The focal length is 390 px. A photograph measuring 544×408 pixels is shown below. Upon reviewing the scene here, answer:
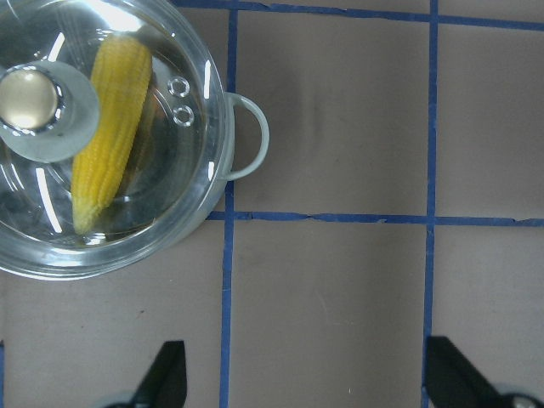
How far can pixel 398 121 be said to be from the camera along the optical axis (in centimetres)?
46.1

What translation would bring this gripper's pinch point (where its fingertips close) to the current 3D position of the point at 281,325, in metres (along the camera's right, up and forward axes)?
(-0.005, -0.083, 0.291)

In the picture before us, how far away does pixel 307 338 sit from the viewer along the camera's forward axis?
453 mm

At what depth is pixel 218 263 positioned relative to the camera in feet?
1.458

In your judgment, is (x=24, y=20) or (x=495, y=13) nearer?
(x=24, y=20)

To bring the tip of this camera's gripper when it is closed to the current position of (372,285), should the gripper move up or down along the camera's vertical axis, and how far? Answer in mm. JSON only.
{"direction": "down", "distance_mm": 38}

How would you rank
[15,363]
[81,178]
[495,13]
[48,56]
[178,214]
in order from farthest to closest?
[495,13], [15,363], [48,56], [81,178], [178,214]

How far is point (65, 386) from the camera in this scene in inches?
16.99

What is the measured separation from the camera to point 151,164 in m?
0.408

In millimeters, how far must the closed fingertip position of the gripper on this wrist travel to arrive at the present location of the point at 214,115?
214

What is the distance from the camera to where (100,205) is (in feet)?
1.186

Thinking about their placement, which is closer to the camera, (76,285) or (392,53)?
(76,285)

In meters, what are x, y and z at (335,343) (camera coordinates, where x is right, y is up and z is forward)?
(0.068, -0.165, 0.455)

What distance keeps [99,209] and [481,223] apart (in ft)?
1.386

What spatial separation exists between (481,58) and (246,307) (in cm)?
40.4

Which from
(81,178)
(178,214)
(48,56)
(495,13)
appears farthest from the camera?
(495,13)

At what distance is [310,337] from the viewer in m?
0.453

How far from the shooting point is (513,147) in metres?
0.473

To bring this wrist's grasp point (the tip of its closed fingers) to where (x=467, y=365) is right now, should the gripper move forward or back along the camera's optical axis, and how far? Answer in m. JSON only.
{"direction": "back", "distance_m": 0.039}

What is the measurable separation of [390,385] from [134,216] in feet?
1.142

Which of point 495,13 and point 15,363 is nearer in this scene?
point 15,363

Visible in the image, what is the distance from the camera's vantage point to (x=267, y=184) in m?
0.450

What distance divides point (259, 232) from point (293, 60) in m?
0.201

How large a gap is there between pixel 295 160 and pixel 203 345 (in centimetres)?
23.5

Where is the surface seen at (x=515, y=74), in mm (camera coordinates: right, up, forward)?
(288, 154, 472)

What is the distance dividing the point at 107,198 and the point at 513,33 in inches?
19.61

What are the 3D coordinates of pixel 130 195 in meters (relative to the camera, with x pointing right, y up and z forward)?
(-0.149, 0.006, 0.401)
